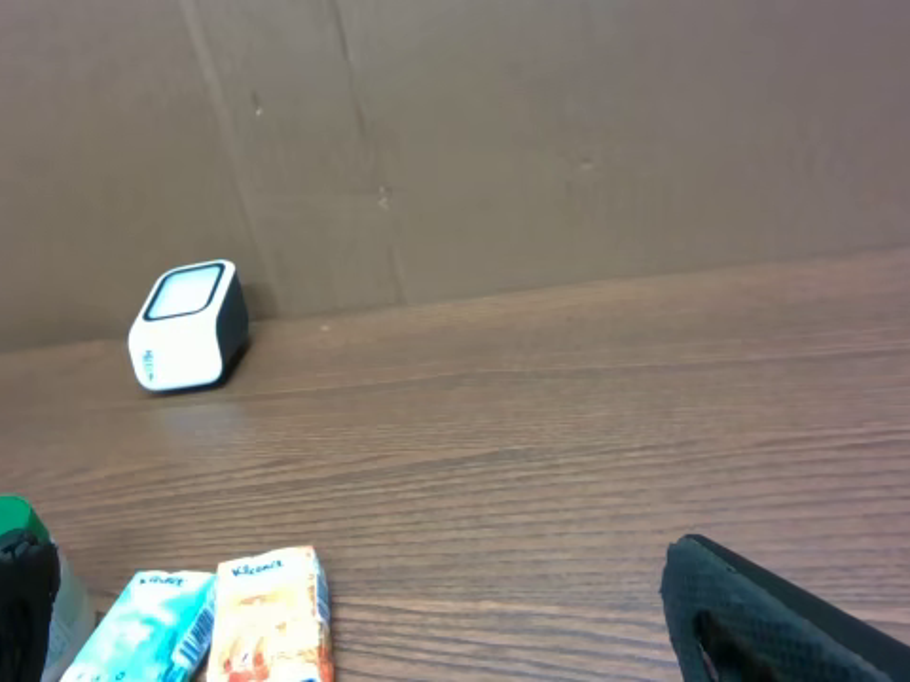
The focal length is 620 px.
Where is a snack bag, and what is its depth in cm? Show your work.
Location: (273, 603)
Edges: (217, 614), (328, 614)
Size in pixels = 328 − 217 = 111 px
True size ≈ 5.3 cm
Depth = focal length × true size / size in pixels = 620 × 5.3 / 111 = 29.6 cm
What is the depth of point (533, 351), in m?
0.503
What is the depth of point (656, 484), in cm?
34.1
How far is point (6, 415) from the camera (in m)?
0.631
